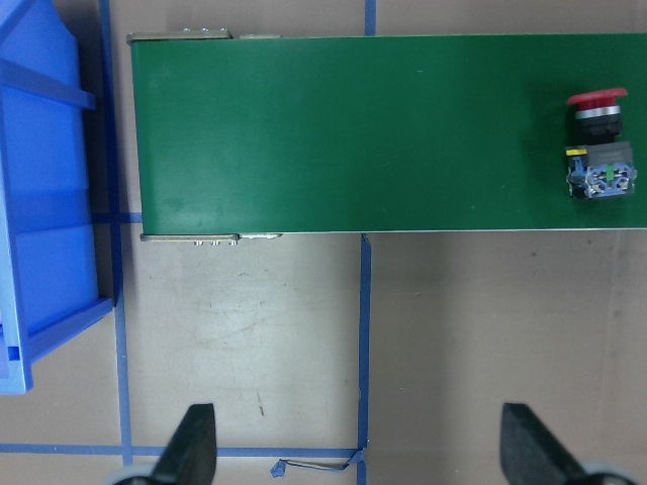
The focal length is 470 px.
the spot at (629, 158) camera distance ... 35 centimeters.
viewer distance to the spot at (130, 417) ... 47 centimeters.
the spot at (298, 451) range from camera ... 48 centimeters.
sensor-to-spot at (471, 249) distance ... 45 centimeters.
depth reading for the spot at (377, 102) ... 36 centimeters.
the spot at (385, 463) vs the spot at (342, 88) closest ... The spot at (342, 88).
d(the spot at (377, 102), the spot at (342, 88)) ... 3 centimeters.
Euclidean distance the spot at (385, 463) to the spot at (298, 451) ... 9 centimeters.
